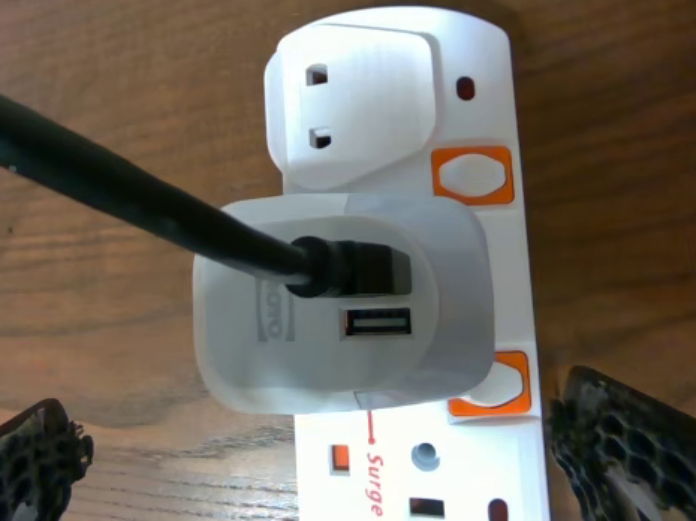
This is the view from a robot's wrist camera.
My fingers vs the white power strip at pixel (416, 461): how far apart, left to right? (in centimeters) 3.1 centimeters right
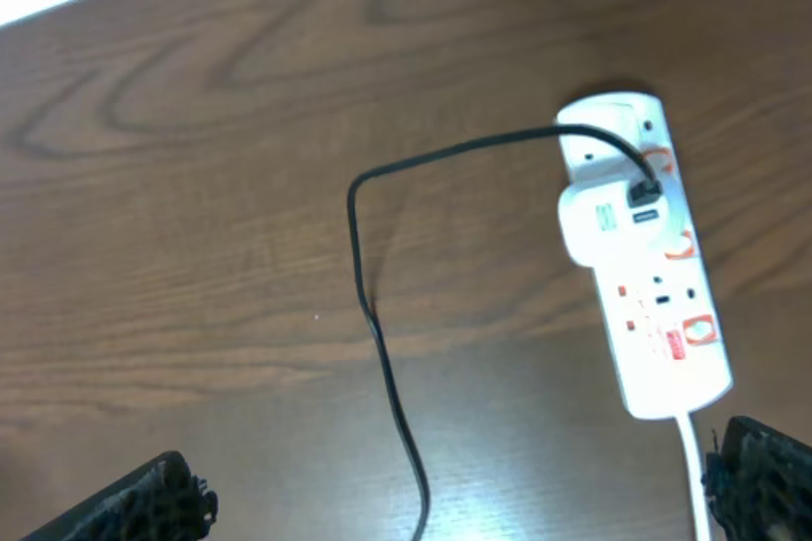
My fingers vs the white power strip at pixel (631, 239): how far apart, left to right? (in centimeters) 10.9 centimeters right
